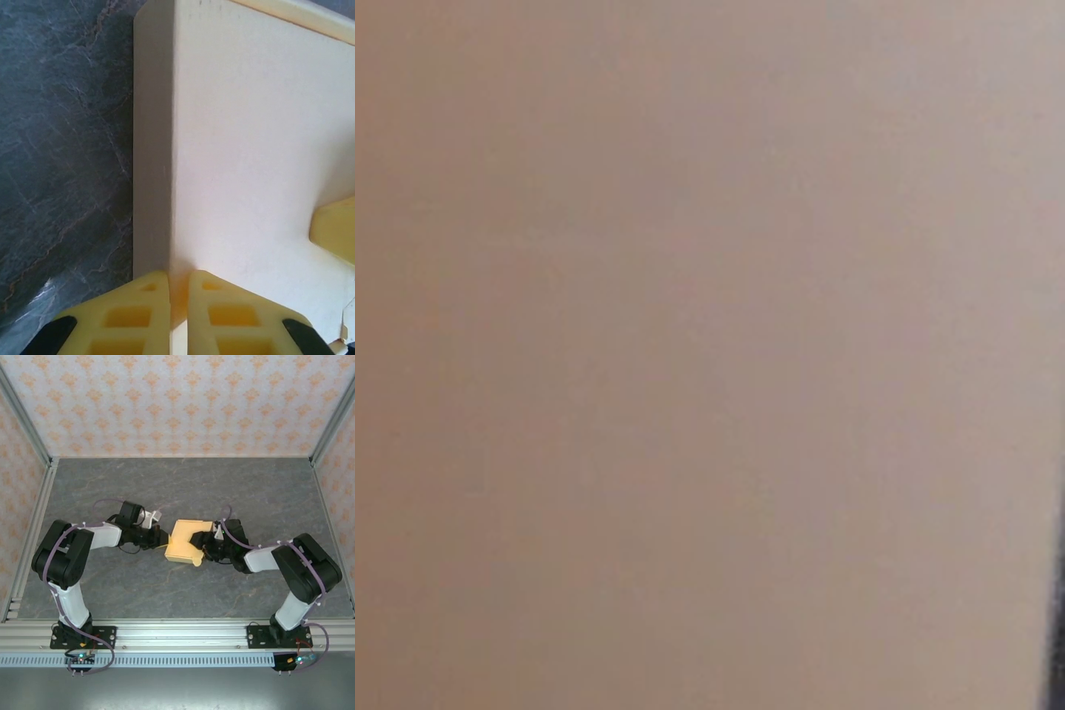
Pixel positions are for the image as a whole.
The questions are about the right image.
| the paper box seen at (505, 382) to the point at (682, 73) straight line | 0.014 metres |
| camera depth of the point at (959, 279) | 0.057 metres |
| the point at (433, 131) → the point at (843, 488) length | 0.023 metres |
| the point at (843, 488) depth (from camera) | 0.056 metres |
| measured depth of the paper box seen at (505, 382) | 0.052 metres |
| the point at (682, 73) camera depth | 0.053 metres |
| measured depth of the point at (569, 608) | 0.054 metres |
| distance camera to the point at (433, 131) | 0.050 metres |
